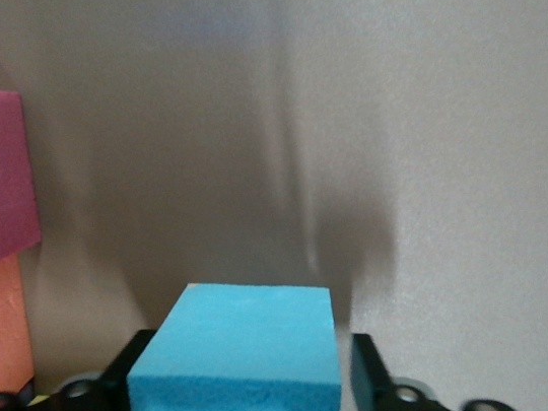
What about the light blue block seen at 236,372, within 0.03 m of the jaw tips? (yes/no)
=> no
